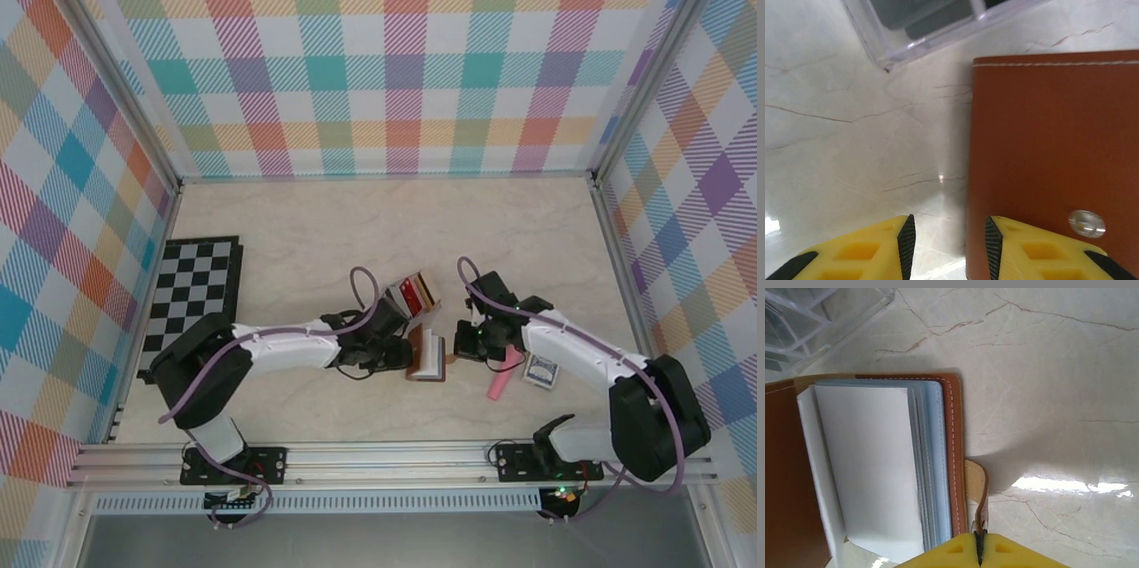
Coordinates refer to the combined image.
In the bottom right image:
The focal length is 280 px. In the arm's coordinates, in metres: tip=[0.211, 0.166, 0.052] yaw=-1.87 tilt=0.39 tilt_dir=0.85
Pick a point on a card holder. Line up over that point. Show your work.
Card holder: pixel (785, 486)
Where the gripper would land: (1012, 491)
Offset right in the image ≈ -0.086 m
Offset up in the image ≈ 0.011 m
Image right, in the arm's axes = (cos(yaw), sin(yaw)) = (cos(-1.87), sin(-1.87)) = (-0.295, -0.956)
Image up, in the arm's axes = (-sin(yaw), cos(yaw)) = (0.956, -0.295)
Move = offset right · image right + offset up · image up = -0.086 · (-0.295, -0.956) + 0.011 · (0.956, -0.295) = (0.036, 0.079) m
Goal = tip + move = (0.211, 0.166) + (0.036, 0.079) = (0.247, 0.245) m
Length of the move = √(0.036² + 0.079²) = 0.087 m
Lined up to begin with (within 0.02 m)? 0.087 ≥ 0.02, so no
